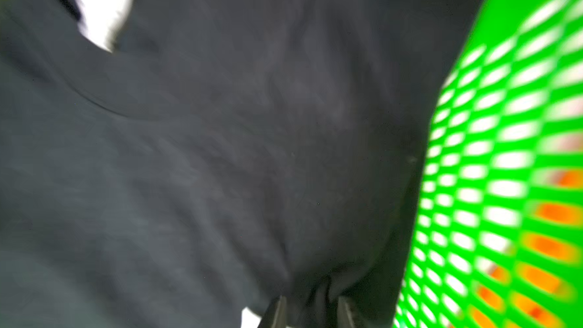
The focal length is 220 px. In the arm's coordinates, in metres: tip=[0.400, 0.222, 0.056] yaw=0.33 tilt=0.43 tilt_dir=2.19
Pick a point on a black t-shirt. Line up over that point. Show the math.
Black t-shirt: pixel (195, 159)
Going straight down, the gripper lands at: (312, 295)
Offset right in the picture ≈ -0.056 m
Offset up in the picture ≈ 0.061 m
Picture right, in the arm's axes = (cos(yaw), sin(yaw)) = (cos(0.33), sin(0.33)) = (0.946, 0.324)
Picture up, in the arm's axes = (-sin(yaw), cos(yaw)) = (-0.324, 0.946)
Move = offset right × picture right + offset up × picture up = -0.056 × (0.946, 0.324) + 0.061 × (-0.324, 0.946) = (-0.073, 0.040) m
Target = tip + move = (0.400, 0.222) + (-0.073, 0.040) = (0.327, 0.262) m
Distance to move = √((-0.073)² + 0.040²) = 0.083 m
Lined up already (within 0.02 m)? 0.083 ≥ 0.02, so no
